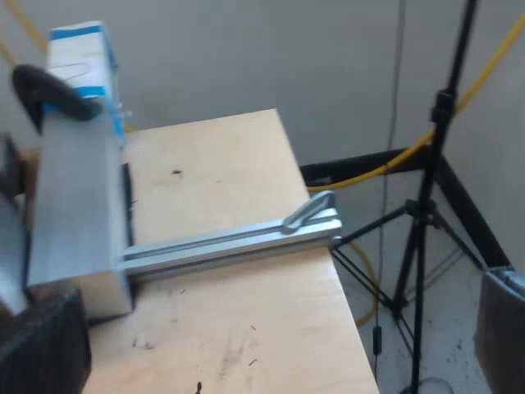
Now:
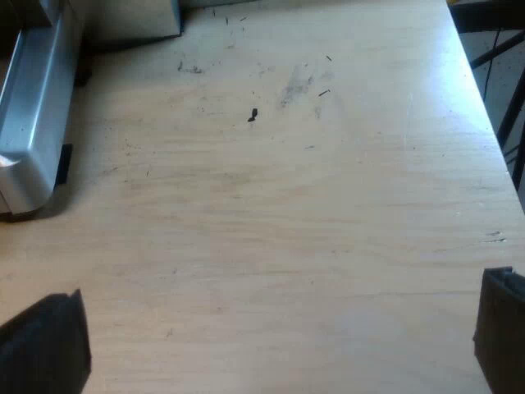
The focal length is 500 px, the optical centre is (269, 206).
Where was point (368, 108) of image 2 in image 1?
[287, 376]
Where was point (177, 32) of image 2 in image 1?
[129, 310]
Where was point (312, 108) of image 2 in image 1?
[244, 378]
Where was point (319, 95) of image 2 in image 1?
[249, 365]
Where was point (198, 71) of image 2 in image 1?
[150, 346]
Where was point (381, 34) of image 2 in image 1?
[291, 302]
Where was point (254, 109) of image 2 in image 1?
[199, 383]
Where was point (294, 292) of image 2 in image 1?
out of view
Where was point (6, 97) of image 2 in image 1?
out of view
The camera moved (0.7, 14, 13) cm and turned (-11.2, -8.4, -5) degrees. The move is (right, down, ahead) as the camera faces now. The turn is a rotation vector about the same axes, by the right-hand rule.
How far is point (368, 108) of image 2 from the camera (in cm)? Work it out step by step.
Match in image 1: (287, 376)
Lens distortion: small
Corrected for the turn = (287, 376) rotated by (11.2, 8.4, 5) degrees = (349, 278)
Disparity in y = 278 − 108 = 170 px
Pixels from centre = 278 − 206 = 72 px
Depth = (focal length × move down − pixels from centre × move ahead) / disparity = (500 × 14 − 72 × 13) / 170 = (7000 − 936) / 170 = 6064 / 170 = 35.7 cm
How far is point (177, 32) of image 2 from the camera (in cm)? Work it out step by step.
Match in image 1: (129, 310)
Lens distortion: small
Corrected for the turn = (129, 310) rotated by (11.2, 8.4, 5) degrees = (204, 200)
Disparity in y = 200 − 32 = 168 px
Pixels from centre = 200 − 206 = -6 px
Depth = (focal length × move down − pixels from centre × move ahead) / disparity = (500 × 14 − (-6) × 13) / 168 = (7000 − (-78)) / 168 = 7078 / 168 = 42.1 cm
